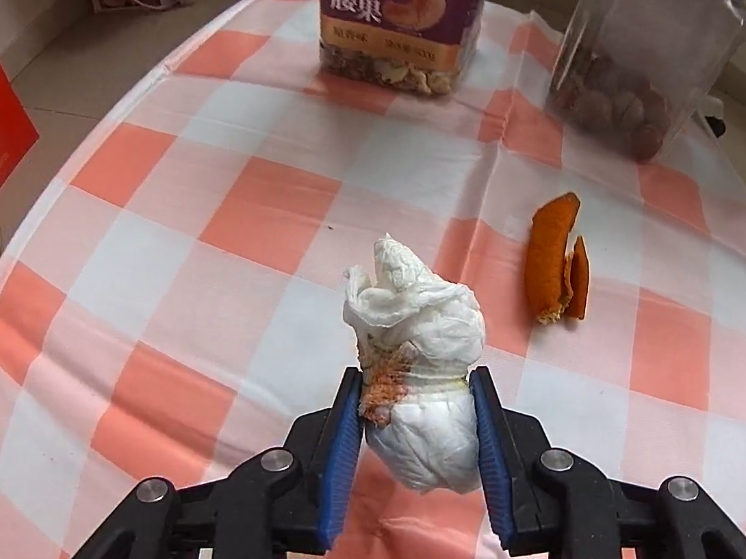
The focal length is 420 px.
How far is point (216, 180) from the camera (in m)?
0.200
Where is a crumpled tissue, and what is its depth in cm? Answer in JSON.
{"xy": [419, 366], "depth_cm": 10.7}
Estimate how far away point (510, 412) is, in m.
0.097
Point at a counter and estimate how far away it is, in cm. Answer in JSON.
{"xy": [221, 209], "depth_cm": 19.3}
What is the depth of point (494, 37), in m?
0.291
